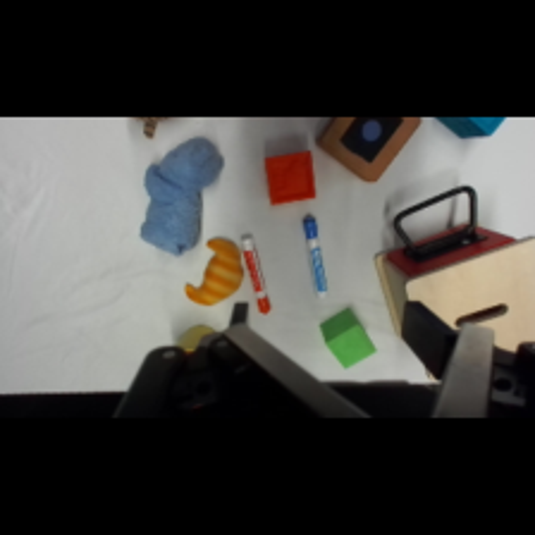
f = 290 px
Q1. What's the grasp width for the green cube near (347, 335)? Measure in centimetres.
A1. Approximately 6.0 centimetres

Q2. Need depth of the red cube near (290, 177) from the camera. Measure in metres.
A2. Approximately 0.349 metres

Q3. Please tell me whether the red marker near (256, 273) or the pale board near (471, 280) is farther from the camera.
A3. The red marker

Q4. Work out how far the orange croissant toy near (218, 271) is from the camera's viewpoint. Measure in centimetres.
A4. Approximately 41.7 centimetres

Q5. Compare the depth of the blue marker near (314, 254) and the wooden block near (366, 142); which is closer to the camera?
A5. The wooden block

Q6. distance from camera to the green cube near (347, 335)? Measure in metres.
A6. Approximately 0.429 metres

